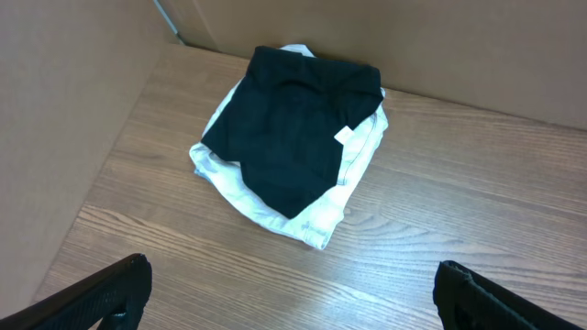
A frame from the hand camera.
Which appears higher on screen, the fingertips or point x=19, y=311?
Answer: The fingertips.
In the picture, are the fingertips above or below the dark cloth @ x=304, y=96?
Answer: Below.
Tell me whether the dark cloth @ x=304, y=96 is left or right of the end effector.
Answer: Right.
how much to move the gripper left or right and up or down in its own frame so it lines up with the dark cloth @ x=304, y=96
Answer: 0.016 metres to the right, 0.039 metres down.
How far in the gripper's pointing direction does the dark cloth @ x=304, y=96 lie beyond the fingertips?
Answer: 0.409 metres.
